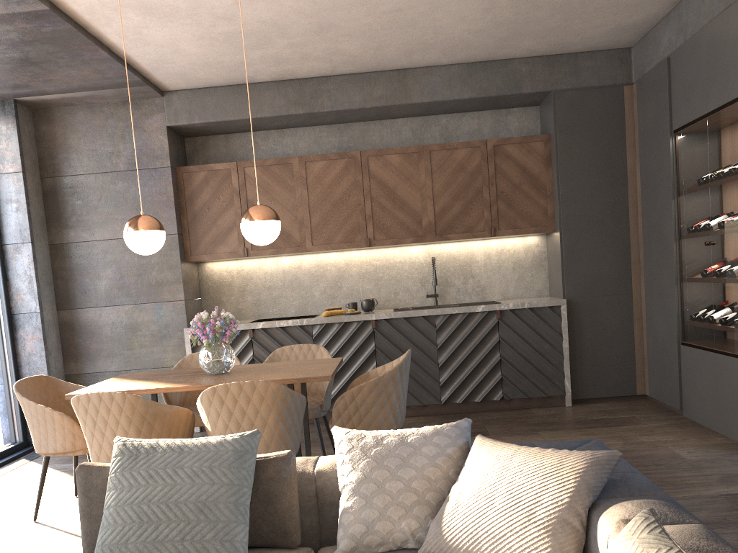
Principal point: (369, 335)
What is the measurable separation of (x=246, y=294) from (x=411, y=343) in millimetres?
1754

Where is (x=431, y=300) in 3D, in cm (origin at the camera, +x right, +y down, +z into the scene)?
(61, -33, 618)

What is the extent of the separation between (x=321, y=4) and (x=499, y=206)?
2.40 m

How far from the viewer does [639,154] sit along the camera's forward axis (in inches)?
213

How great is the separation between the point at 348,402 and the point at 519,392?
2.57 metres

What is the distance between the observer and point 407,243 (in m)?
5.80

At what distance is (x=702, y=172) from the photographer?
443 centimetres

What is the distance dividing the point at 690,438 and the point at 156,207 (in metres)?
4.72

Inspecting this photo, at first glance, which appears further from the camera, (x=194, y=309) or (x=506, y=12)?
(x=194, y=309)

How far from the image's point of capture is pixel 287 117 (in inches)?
224

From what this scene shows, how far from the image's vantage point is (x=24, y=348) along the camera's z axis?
5542mm

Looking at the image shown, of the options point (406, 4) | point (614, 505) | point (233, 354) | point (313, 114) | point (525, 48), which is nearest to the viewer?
point (614, 505)

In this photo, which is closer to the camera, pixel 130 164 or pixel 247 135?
pixel 130 164

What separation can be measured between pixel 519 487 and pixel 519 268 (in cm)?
449

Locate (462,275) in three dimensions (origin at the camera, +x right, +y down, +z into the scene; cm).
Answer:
(90, -57, 615)

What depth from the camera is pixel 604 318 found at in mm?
5634

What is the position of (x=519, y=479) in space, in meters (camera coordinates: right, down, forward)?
(0.45, 0.43, 1.91)

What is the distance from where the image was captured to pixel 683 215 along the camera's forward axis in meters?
4.76

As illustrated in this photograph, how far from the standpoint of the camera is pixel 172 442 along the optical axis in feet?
7.20

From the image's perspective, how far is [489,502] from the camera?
1.90m

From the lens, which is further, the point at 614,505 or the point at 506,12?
the point at 506,12

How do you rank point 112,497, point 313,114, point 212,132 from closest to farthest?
point 112,497 < point 313,114 < point 212,132

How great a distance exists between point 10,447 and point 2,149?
2526 millimetres
